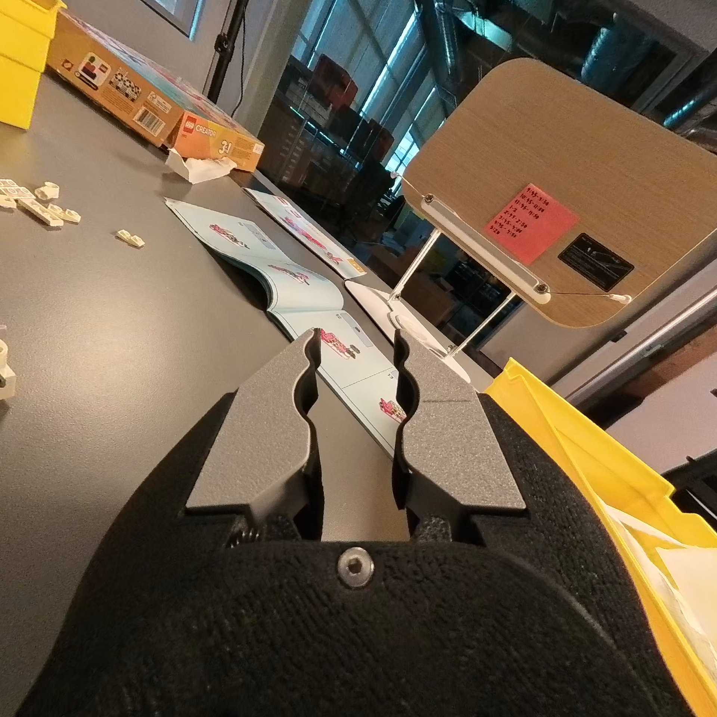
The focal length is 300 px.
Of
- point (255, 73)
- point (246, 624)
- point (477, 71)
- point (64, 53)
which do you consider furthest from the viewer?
point (477, 71)

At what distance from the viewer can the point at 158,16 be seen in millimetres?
2325

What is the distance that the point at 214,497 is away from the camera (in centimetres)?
6.5

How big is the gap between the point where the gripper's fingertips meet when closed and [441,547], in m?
0.112

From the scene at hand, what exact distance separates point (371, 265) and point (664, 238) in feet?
9.926

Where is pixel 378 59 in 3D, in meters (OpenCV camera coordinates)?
(0.288, -4.311, 4.338)

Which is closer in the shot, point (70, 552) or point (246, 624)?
point (246, 624)

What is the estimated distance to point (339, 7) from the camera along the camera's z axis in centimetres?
341.7

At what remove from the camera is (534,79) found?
39.8 centimetres

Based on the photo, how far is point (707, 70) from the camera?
6.898 ft

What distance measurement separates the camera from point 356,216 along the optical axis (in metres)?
4.039

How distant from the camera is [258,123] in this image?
3.129 meters

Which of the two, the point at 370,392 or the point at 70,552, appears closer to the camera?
the point at 70,552

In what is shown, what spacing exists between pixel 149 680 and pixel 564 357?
4396 mm

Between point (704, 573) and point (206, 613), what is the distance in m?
0.260

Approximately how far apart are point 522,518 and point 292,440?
0.054 meters

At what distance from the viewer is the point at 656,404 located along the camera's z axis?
246.8 cm

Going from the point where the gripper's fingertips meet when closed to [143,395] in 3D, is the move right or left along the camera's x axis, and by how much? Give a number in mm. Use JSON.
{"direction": "left", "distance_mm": 111}

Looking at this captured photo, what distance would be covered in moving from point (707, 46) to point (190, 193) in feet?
10.177

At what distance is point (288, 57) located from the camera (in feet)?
9.477

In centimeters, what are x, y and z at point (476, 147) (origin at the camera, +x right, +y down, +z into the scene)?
(16.3, -29.2, 41.5)

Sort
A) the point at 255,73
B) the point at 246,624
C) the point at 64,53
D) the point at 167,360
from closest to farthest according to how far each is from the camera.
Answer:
the point at 246,624, the point at 167,360, the point at 64,53, the point at 255,73

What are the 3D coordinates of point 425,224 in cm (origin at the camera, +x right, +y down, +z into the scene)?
(100.5, -200.1, 448.4)

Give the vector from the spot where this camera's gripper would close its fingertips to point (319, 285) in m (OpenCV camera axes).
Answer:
(-0.045, -0.071, 0.196)

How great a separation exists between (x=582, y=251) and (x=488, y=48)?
16.846 feet

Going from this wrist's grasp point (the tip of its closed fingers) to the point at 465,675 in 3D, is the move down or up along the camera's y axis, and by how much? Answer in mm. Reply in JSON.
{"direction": "down", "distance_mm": 55}
